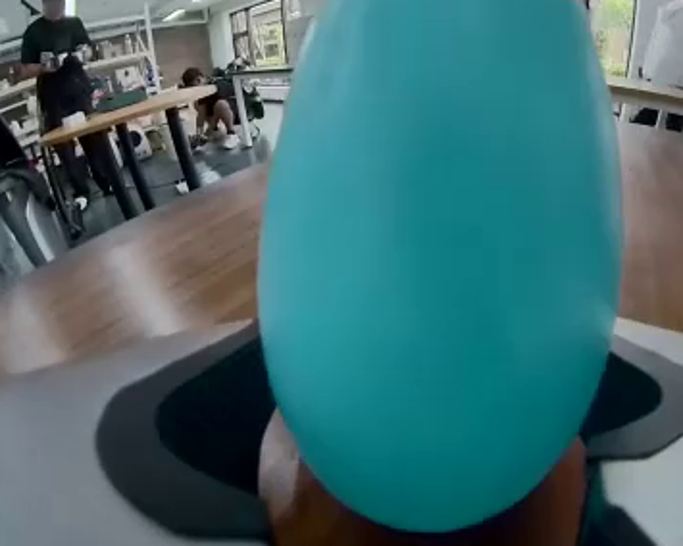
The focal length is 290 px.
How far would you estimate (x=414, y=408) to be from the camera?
0.07 metres

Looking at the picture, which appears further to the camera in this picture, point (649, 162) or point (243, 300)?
point (649, 162)

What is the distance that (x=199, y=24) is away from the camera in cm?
459.8

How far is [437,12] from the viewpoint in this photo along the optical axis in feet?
0.13

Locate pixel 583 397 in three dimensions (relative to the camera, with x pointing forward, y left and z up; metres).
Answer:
(0.063, -0.060, -0.039)

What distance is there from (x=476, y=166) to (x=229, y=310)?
0.477 ft

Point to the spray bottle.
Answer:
(439, 197)

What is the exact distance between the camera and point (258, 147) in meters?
2.75

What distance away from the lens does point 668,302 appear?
4.06 inches

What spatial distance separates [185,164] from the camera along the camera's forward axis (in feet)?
5.00

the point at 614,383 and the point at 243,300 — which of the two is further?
the point at 243,300

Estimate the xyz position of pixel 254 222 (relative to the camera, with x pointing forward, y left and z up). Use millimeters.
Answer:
(221, 65, 36)

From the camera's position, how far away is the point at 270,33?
15.414ft

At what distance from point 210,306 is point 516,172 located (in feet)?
0.53

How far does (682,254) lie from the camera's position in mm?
119

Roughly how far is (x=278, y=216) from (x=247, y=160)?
2718 millimetres

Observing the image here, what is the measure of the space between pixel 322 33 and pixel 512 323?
0.08 meters

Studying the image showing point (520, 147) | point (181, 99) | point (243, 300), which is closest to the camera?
point (520, 147)
